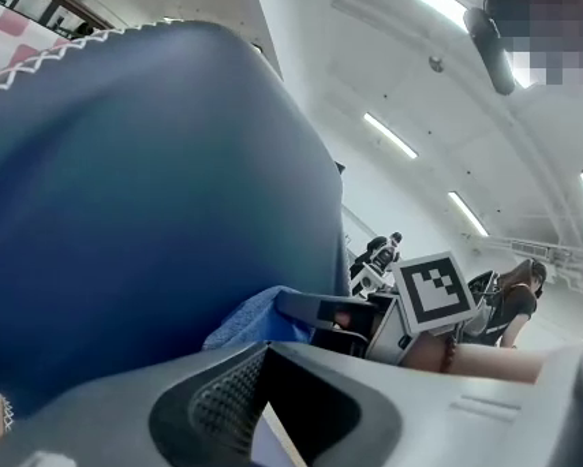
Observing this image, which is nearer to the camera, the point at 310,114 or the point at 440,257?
the point at 440,257

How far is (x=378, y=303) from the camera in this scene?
0.564ft

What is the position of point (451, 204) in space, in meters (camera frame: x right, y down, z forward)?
(3.941, -0.743, 4.478)

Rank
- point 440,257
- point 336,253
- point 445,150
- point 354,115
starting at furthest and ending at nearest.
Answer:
point 354,115, point 445,150, point 336,253, point 440,257

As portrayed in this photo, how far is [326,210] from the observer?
28.5 centimetres

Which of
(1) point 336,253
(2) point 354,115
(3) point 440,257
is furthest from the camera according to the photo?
(2) point 354,115

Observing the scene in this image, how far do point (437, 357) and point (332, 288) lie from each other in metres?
0.191

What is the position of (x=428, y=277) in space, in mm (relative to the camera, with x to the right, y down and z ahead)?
(119, 37, 163)

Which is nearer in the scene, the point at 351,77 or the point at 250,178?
the point at 250,178

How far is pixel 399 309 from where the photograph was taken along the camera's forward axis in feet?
0.511

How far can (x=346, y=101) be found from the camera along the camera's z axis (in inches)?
167.84

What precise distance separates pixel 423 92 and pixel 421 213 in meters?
2.923

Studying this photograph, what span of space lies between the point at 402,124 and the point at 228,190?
4815 mm

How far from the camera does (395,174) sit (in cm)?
474.9

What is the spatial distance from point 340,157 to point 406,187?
176.6 cm

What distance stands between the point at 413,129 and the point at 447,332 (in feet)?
15.462

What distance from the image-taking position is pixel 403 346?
14.2cm

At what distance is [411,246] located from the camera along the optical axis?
491.8 cm

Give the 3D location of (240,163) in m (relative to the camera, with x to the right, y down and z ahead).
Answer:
(-0.038, -0.054, 0.150)

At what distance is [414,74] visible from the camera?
2.547m

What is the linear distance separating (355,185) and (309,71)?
2.695m

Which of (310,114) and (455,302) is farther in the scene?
(310,114)

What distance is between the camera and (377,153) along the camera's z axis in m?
4.732
